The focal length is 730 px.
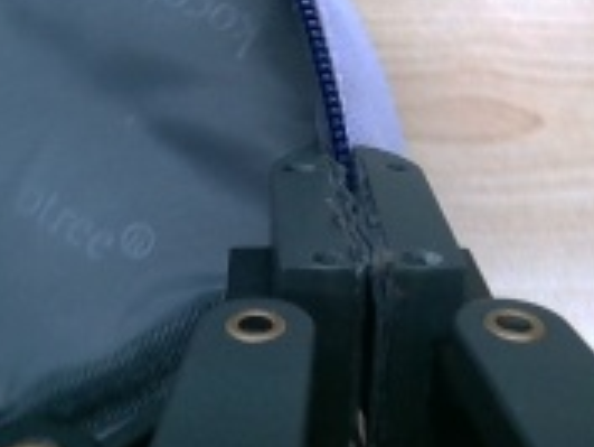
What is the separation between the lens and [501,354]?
6.8cm

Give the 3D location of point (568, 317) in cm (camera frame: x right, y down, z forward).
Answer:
(4.9, 1.7, 13.3)

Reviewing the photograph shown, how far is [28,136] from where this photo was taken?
166 mm

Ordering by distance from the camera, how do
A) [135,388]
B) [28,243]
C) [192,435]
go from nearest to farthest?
[192,435] → [135,388] → [28,243]

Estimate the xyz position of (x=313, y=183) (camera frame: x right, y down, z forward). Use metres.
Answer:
(0.002, -0.005, 0.095)

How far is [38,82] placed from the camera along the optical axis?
0.172 m

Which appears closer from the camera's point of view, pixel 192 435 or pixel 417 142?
pixel 192 435

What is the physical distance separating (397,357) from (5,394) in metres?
0.080

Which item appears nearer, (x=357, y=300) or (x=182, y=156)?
(x=357, y=300)

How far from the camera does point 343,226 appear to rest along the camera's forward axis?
0.086 metres

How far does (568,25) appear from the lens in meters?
0.158

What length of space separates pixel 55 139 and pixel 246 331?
0.358 feet

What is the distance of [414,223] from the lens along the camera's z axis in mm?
84

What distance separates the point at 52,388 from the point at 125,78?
0.074 m

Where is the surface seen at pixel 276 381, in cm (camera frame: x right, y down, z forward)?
(-0.2, 1.3, 6.3)

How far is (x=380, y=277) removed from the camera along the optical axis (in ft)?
0.258

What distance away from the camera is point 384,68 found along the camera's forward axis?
160mm

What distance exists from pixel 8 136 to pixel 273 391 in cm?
12.8

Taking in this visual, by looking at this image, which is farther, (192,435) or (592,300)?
(592,300)

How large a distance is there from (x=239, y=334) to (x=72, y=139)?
0.352 feet

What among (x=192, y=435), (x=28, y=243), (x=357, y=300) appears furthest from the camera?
(x=28, y=243)

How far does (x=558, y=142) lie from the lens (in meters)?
0.147
